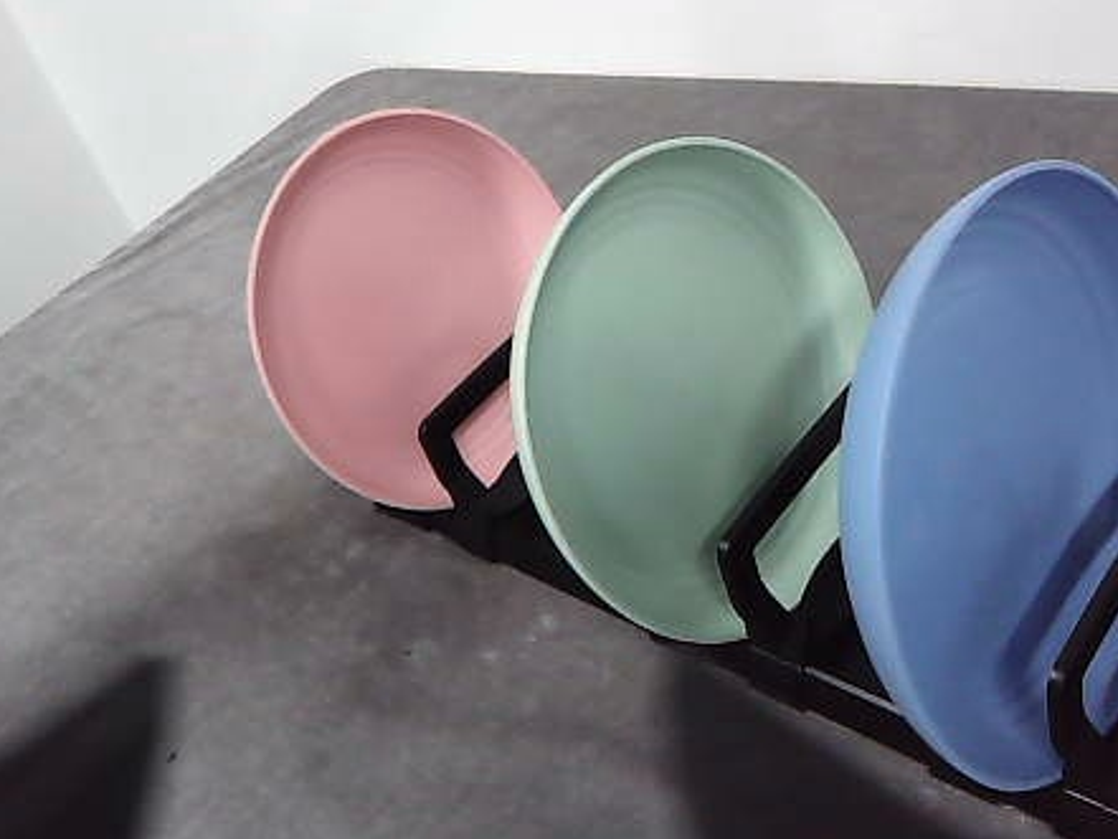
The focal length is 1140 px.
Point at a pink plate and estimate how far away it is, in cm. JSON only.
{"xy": [391, 295], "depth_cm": 59.3}
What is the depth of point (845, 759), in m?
0.428
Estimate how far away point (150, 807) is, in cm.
52.3
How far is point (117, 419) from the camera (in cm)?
79.5
